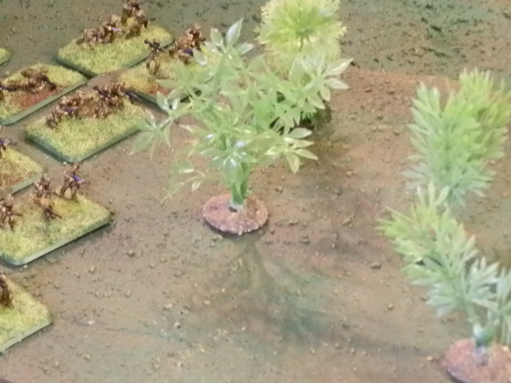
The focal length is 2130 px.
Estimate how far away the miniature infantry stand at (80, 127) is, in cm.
90.6
